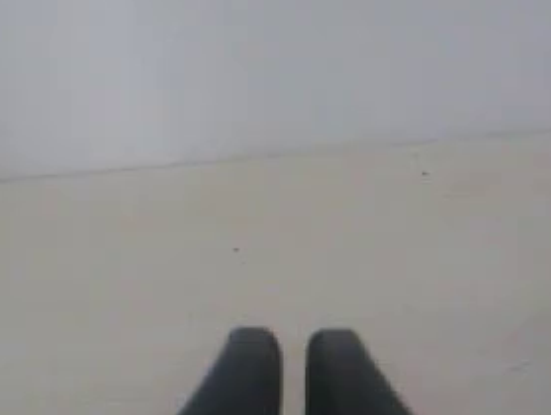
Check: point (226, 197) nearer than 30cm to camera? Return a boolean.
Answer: False
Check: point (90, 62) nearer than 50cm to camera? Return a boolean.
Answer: False
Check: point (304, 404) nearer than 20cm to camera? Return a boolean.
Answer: True
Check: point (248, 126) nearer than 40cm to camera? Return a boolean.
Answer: False
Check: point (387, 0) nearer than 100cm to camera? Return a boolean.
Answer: True
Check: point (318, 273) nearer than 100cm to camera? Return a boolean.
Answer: True
